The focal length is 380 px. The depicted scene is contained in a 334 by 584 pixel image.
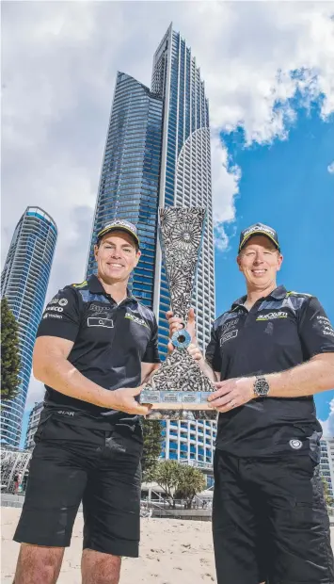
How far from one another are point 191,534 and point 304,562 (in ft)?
30.5

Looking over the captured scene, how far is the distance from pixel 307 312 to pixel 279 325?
211mm

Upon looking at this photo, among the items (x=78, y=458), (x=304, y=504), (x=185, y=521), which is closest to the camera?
(x=304, y=504)

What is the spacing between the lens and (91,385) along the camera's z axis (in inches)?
97.2

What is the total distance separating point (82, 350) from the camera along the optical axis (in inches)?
109

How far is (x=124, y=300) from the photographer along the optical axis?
10.1ft

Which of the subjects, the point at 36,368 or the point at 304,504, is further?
the point at 36,368

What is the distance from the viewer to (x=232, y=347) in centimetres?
271

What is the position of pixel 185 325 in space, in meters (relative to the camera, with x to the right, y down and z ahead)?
(0.16, 0.28, 3.18)

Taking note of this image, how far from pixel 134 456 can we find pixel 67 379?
737mm

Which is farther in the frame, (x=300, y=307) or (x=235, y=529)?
(x=300, y=307)

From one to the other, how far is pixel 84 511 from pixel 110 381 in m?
0.87

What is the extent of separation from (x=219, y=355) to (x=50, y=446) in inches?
56.1

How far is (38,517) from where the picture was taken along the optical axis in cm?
227

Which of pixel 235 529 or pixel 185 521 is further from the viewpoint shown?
pixel 185 521

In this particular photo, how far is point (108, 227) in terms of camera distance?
3.10 metres

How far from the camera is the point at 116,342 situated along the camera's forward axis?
112 inches

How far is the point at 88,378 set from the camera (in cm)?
270

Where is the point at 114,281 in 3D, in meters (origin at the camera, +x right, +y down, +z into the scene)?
(-0.43, -0.09, 3.10)

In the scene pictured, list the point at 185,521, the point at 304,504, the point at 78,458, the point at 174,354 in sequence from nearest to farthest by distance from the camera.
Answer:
the point at 304,504 < the point at 78,458 < the point at 174,354 < the point at 185,521

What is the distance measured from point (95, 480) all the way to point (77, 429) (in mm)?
369

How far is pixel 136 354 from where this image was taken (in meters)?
2.93

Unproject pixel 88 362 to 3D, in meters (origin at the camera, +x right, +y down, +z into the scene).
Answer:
(-0.56, 0.50, 2.74)
